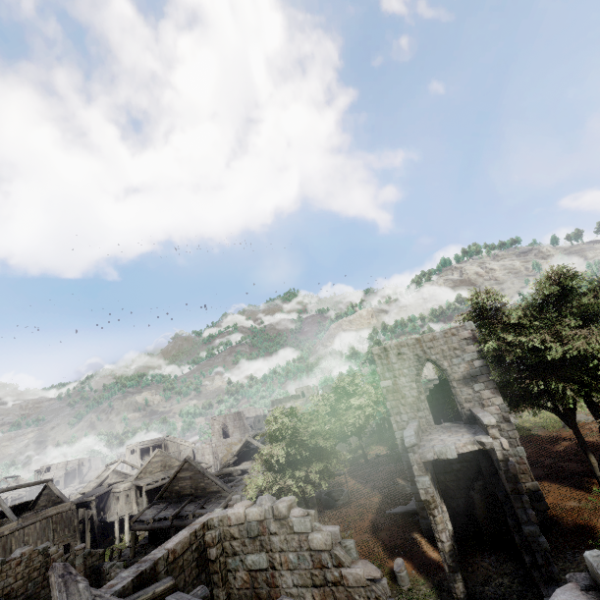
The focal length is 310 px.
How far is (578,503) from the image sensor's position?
1618cm

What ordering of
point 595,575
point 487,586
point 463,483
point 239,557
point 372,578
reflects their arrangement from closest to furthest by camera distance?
point 595,575
point 372,578
point 239,557
point 487,586
point 463,483

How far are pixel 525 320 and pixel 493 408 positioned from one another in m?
4.97

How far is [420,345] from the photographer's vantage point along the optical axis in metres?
19.2

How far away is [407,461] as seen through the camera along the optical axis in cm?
1807

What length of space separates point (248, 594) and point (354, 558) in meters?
3.43

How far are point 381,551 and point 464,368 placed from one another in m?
10.8

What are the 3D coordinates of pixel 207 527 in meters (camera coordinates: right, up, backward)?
(-3.00, -7.44, -10.06)

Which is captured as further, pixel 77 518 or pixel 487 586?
pixel 77 518

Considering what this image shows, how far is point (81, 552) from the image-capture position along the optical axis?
20.9 metres

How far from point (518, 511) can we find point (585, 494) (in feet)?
27.5

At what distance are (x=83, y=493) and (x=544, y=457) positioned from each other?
57993mm

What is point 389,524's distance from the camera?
60.6 feet

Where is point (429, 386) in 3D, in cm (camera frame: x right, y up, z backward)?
(1761, -1202, -4302)

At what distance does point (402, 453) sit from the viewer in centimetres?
1824

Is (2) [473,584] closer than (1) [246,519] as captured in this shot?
No

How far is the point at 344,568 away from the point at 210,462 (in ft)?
194

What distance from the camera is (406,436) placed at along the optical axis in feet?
44.0

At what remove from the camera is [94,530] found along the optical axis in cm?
3796

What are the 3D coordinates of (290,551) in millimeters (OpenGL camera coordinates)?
(-297, -7487, -9229)

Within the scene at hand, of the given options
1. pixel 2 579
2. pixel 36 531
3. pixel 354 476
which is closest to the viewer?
pixel 2 579

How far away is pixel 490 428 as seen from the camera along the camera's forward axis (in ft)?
42.9

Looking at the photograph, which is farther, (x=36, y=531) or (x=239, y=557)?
(x=36, y=531)
